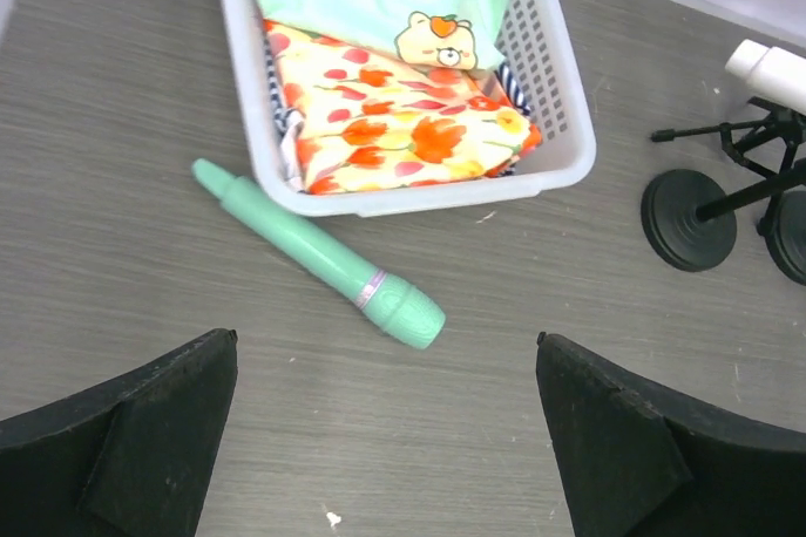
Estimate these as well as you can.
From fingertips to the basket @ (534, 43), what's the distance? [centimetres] Around 37.7 cm to the basket @ (534, 43).
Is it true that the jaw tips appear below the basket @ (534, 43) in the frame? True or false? True.
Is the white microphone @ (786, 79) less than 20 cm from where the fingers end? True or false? False.
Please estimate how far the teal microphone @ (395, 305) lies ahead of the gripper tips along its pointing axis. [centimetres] 15.8 cm along the approach axis.
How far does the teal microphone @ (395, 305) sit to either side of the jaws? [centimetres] Approximately 0.4 cm right.
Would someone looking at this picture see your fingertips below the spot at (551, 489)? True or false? False.
